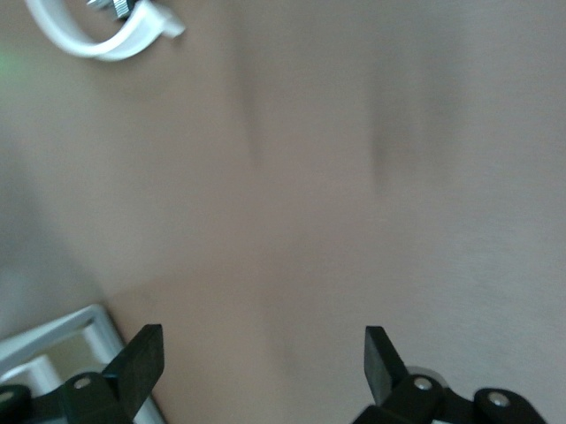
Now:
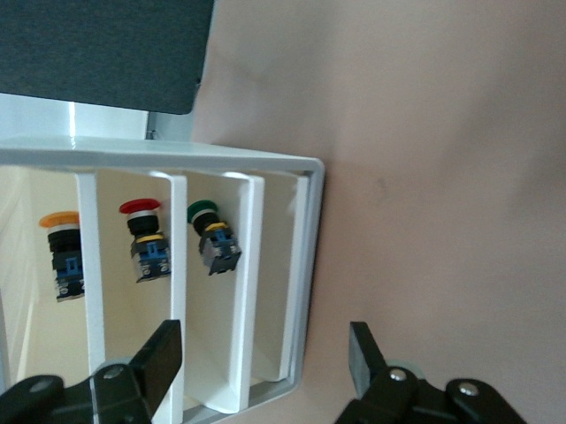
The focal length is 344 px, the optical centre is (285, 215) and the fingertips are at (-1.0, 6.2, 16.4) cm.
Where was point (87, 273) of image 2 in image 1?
out of view
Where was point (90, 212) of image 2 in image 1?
out of view
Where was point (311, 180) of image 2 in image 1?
[97, 324]
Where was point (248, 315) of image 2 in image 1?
out of view
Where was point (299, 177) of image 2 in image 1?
[85, 329]
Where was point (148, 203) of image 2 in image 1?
out of view
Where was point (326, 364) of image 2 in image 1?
out of view
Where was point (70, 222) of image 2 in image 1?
out of view
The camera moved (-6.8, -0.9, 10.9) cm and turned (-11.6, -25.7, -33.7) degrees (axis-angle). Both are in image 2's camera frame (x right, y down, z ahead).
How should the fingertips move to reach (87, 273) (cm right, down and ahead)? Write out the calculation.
Match in image 1: out of view, so can't triangulate
Estimated depth ≈ 26.1 cm
Right of the camera ≈ -15.2 cm
Down from the camera ≈ 4.4 cm
From the fingertips = (right, down, depth) - fingertips = (-15.2, 4.4, 26.1) - (-1.0, 6.2, 16.4) = (-14.2, -1.8, 9.7) cm
Between the fingers? no
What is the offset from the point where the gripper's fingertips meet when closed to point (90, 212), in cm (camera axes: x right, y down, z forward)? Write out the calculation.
Match in image 1: out of view, so can't triangulate
Estimated depth ≈ 25.4 cm
Right of the camera ≈ -14.6 cm
Down from the camera ≈ -0.2 cm
From the fingertips = (right, down, depth) - fingertips = (-14.6, -0.2, 25.4) - (-1.0, 6.2, 16.4) = (-13.6, -6.4, 9.0) cm
Between the fingers? no
